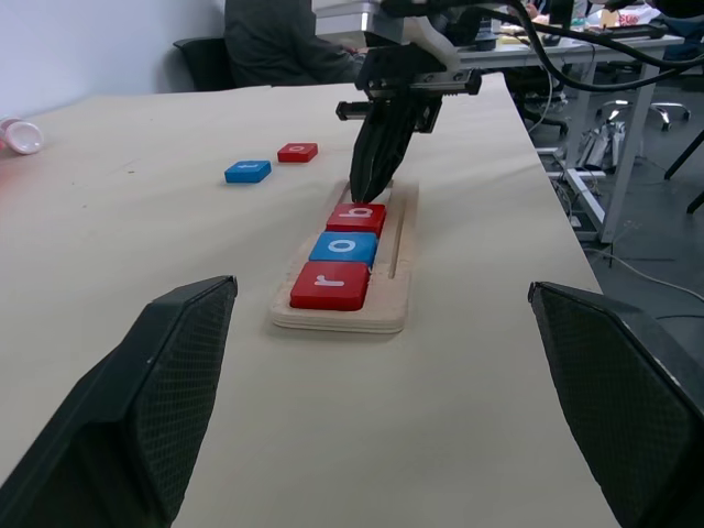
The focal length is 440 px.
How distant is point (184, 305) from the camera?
74 mm

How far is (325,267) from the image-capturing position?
211 mm

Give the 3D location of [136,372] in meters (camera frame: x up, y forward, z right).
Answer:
(-0.015, 0.060, -0.031)

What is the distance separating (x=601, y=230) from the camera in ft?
4.793

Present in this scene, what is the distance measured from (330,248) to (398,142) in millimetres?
97

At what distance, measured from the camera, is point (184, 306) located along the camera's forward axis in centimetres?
7.4

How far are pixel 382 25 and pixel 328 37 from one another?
0.103ft

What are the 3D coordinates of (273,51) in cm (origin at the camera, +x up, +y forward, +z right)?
(52.6, 104.4, -19.4)

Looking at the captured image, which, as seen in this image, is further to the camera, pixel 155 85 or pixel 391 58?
pixel 155 85

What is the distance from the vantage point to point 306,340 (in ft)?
0.613

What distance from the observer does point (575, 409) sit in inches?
3.23

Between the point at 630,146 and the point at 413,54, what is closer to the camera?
the point at 413,54

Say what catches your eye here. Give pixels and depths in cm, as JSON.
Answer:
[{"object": "seated person", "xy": [286, 43], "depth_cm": 103.6}]

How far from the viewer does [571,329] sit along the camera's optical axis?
0.274 feet

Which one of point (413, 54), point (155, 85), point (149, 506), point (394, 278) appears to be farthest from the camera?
point (155, 85)

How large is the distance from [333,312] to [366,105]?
17.0 cm

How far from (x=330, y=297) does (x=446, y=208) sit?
0.124 meters

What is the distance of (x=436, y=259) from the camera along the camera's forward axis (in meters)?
0.236
